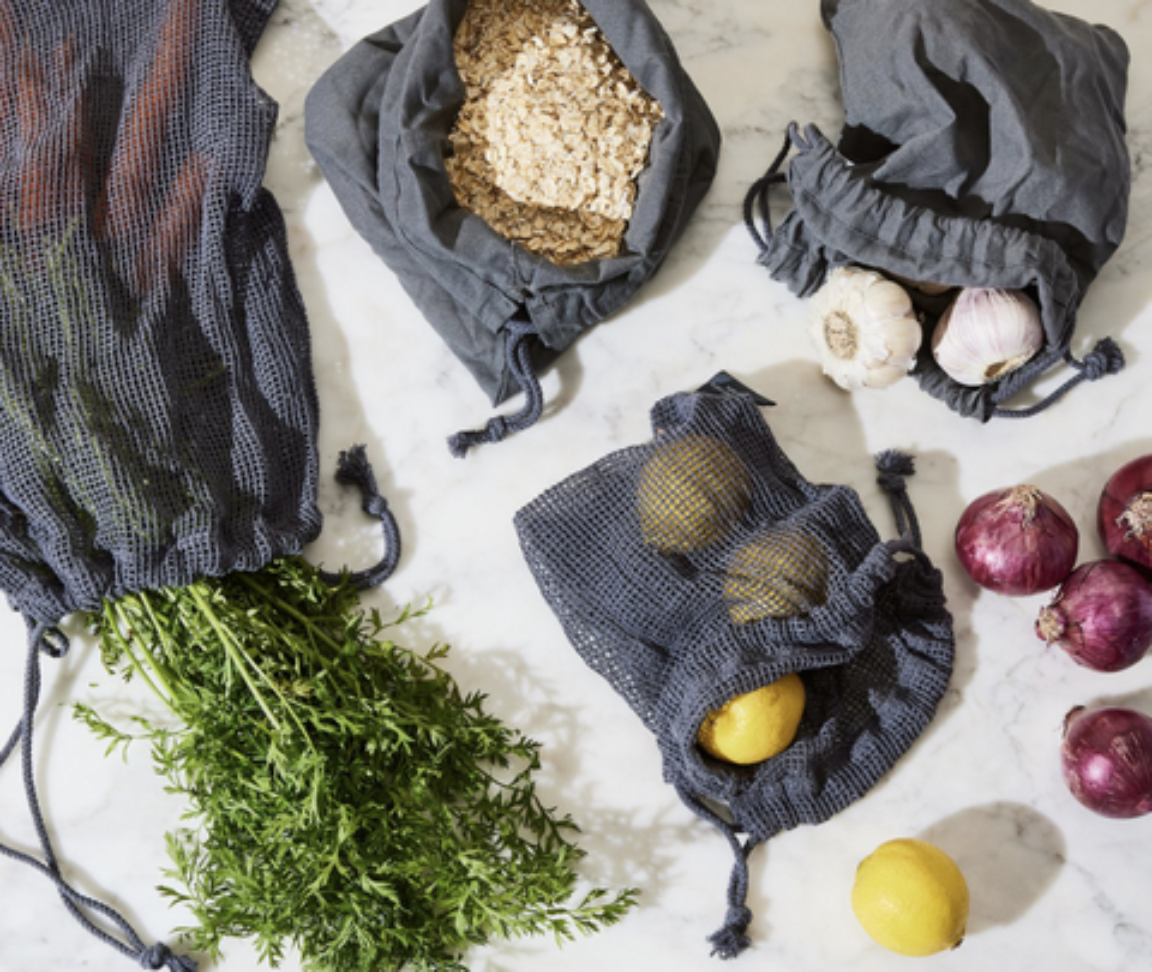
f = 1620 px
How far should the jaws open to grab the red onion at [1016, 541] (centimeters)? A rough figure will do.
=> 7 centimeters
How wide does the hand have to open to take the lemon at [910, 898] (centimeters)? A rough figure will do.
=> 7 centimeters
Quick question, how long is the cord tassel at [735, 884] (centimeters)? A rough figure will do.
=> 10 centimeters
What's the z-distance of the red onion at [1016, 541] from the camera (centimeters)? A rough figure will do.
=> 94 centimeters
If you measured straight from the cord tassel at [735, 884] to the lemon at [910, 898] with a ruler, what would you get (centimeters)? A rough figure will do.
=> 11 centimeters
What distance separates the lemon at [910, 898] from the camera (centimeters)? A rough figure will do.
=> 89 centimeters
